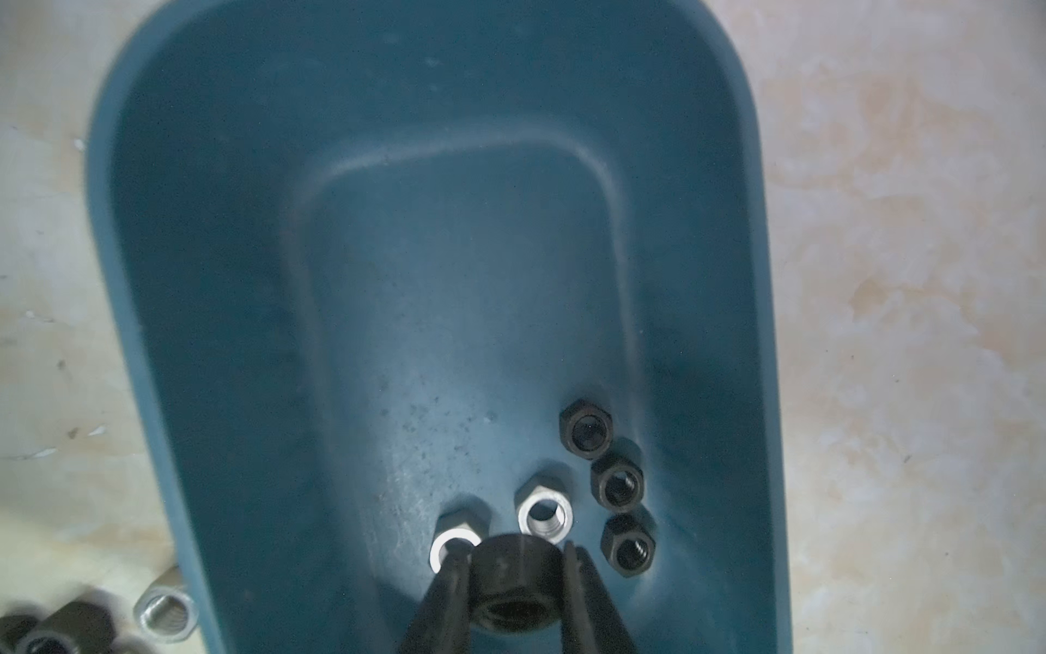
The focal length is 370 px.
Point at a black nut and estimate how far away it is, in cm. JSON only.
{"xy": [619, 484], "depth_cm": 16.7}
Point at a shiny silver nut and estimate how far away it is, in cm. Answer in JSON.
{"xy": [459, 527], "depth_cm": 15.7}
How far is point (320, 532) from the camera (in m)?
0.143
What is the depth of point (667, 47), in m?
0.102
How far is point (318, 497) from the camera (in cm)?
14.6
